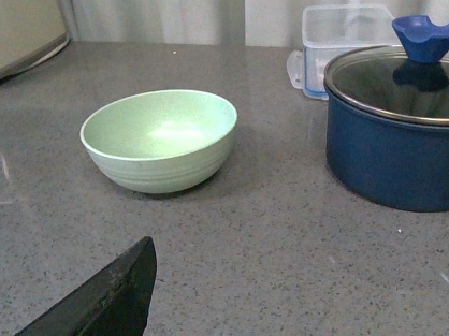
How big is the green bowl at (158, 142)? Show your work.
True size ≈ 12.1 cm
Edge pixels: (82, 141), (232, 141)
Size in pixels = 232 - 82 = 150 px
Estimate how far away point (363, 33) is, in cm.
71.2
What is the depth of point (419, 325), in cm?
25.7
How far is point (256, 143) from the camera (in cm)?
44.9
